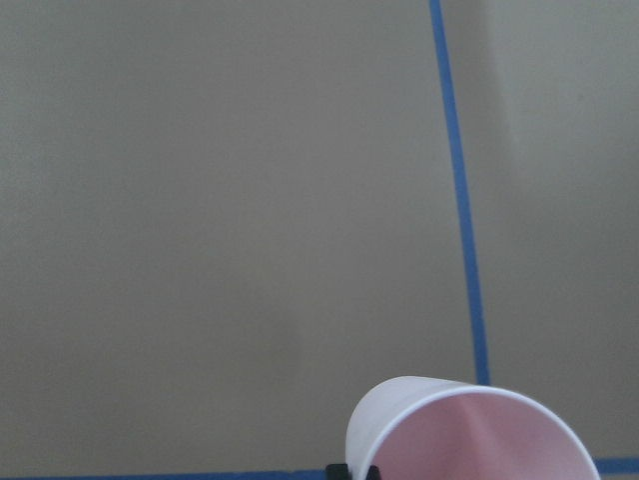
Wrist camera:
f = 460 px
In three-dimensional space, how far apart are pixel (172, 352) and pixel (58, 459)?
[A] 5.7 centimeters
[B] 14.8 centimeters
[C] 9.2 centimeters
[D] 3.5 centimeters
C
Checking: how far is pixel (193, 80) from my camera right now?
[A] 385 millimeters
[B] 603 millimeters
A
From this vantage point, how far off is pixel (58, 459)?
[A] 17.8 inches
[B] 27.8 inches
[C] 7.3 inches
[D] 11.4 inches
D
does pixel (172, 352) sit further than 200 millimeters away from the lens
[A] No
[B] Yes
B
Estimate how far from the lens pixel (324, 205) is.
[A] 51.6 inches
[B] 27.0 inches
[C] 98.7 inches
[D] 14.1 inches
D
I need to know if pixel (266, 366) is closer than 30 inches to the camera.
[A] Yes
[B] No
A
